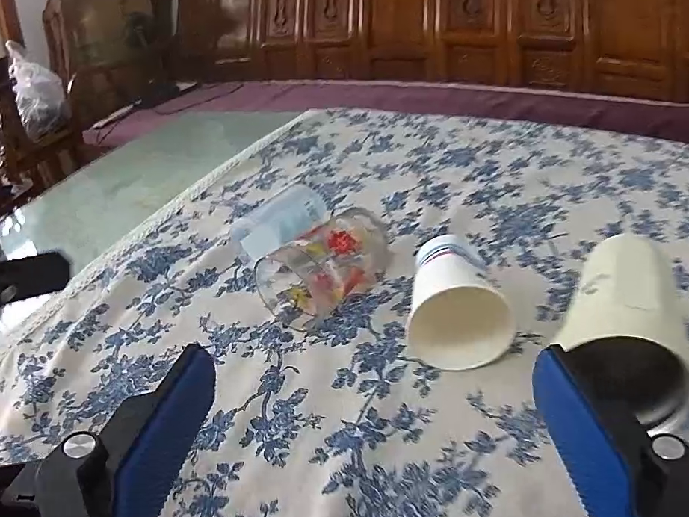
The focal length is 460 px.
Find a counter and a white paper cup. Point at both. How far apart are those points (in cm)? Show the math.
Counter: pixel (451, 511), depth ≈ 21.4 cm
White paper cup: pixel (455, 317), depth ≈ 28.5 cm
Difference in the image plane ≈ 9.8 cm
Depth difference = 28.5 - 21.4 = 7.1 cm
Straight-line distance = √(difference in the image plane² + depth difference²) = √(9.8² + 7.1²) = 12.1 cm
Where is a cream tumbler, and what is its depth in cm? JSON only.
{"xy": [628, 305], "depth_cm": 21.3}
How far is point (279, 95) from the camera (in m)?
1.406
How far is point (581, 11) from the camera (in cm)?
107.9
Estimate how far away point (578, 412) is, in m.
0.091
